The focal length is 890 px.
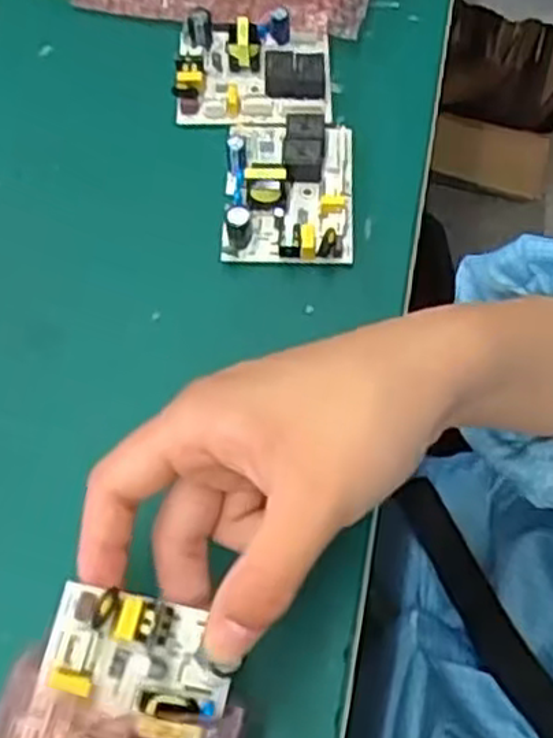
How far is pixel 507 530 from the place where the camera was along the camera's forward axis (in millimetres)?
495

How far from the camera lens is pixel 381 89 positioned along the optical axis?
1.515 feet

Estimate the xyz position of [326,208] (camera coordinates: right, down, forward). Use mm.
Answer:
(24, -78, 426)

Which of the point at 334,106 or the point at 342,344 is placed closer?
the point at 342,344

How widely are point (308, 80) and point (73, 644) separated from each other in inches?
11.42

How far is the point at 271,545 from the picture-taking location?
286 mm

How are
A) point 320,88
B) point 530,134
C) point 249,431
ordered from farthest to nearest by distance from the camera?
1. point 530,134
2. point 320,88
3. point 249,431

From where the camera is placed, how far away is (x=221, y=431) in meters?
0.295

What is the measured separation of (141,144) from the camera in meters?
0.458

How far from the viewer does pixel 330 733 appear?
1.158 feet

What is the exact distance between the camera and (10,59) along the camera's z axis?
0.483m

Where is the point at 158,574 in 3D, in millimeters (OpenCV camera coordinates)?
(-41, 71, 330)

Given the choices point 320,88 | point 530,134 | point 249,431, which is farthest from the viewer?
point 530,134

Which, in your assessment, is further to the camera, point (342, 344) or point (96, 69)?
point (96, 69)

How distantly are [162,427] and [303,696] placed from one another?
0.128 metres

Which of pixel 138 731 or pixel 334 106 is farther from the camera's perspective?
pixel 334 106

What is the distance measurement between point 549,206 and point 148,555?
1139mm

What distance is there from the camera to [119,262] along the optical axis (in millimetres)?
430

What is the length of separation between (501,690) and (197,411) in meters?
0.259

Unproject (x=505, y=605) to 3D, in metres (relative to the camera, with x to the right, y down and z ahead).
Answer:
(0.125, 0.127, 0.494)

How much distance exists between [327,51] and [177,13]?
8.8 cm

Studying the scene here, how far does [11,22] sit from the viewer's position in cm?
49.2

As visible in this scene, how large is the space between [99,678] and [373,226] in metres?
0.234
